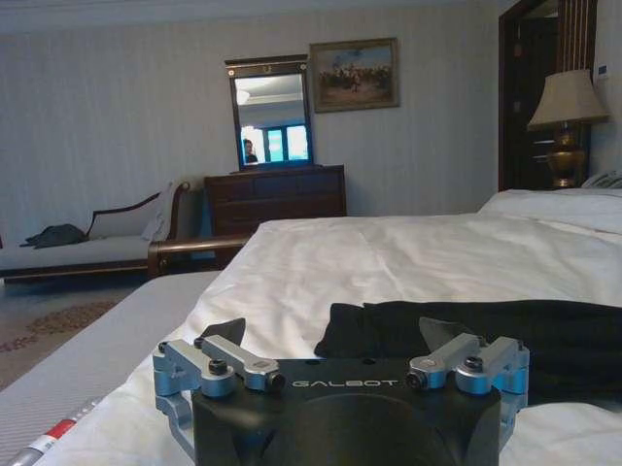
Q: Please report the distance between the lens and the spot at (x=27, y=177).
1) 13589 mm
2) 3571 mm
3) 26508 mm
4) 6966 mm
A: 2
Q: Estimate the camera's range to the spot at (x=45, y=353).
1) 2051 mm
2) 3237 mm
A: 1
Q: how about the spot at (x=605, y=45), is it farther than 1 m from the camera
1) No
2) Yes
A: 2
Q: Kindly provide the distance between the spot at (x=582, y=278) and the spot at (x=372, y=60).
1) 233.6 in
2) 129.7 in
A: 2
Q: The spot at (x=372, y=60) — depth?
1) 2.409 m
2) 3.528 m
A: 2
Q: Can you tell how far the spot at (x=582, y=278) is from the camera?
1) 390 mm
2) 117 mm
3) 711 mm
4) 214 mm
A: 3
